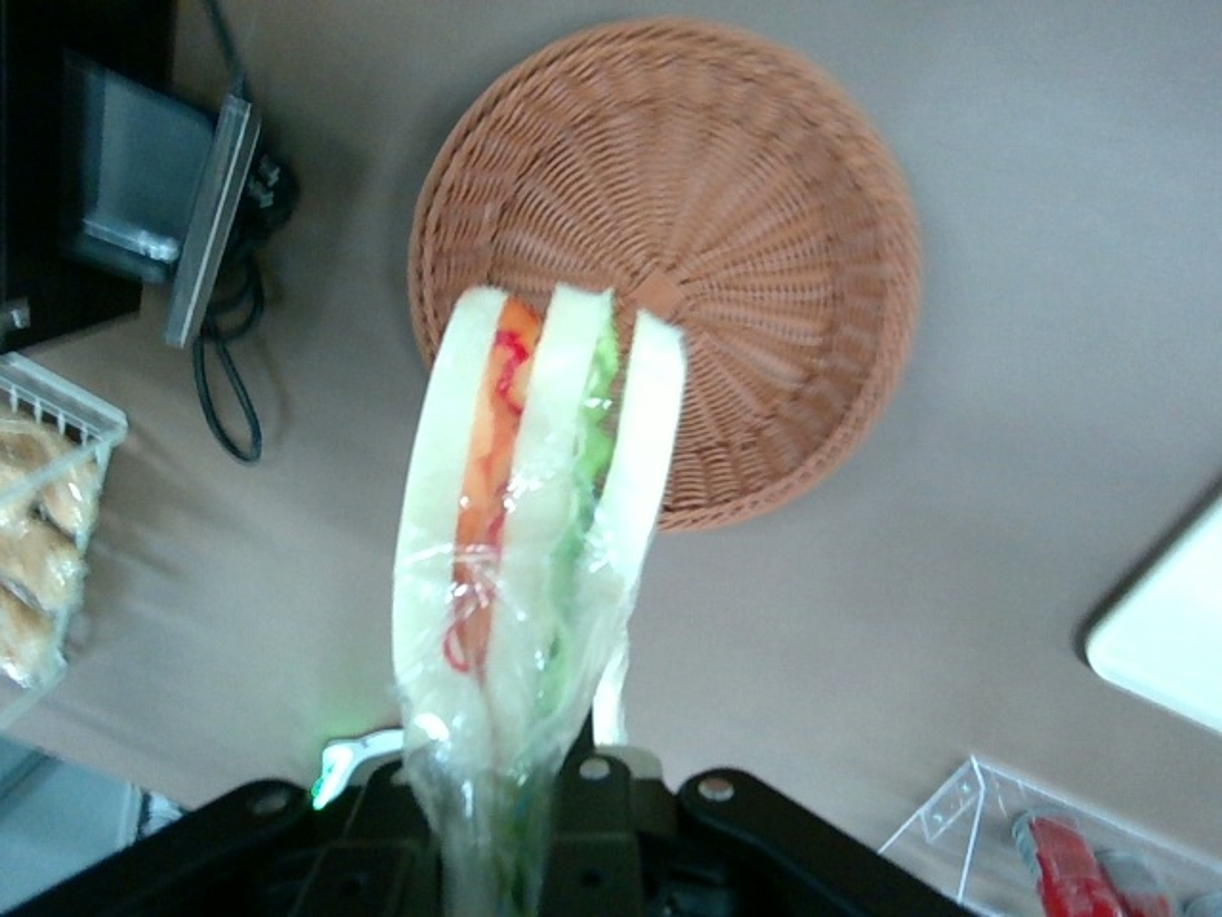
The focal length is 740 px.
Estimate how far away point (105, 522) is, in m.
0.645
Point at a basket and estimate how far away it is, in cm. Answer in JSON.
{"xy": [745, 230], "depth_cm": 44.4}
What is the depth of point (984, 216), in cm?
42.9
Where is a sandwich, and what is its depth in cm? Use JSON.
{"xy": [539, 545], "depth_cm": 13.2}
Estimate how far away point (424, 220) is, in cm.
43.1
